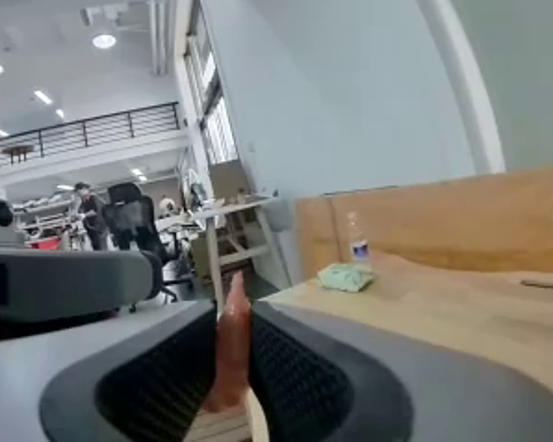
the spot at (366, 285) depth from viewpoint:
96 centimeters
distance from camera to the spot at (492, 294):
65 centimeters
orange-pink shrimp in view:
Yep
